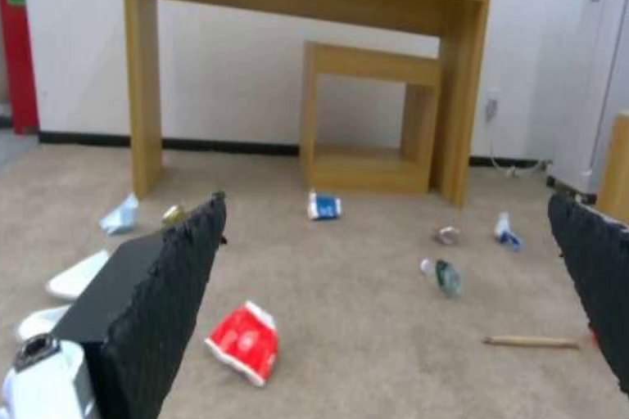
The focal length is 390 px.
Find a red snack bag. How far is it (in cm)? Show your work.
Position in the image: (242, 340)
Edge pixels: (222, 321), (275, 358)
Apparent size = √((275 − 222)² + (358 − 321)²) = 65 px
Actual size ≈ 13.7 cm
Depth = focal length × actual size / apparent size = 390 × 13.7 / 65 = 82.2 cm
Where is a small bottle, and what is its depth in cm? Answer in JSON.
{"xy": [447, 277], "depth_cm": 109.0}
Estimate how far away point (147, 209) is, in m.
1.377
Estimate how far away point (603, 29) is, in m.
1.910
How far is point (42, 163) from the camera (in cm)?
162.8
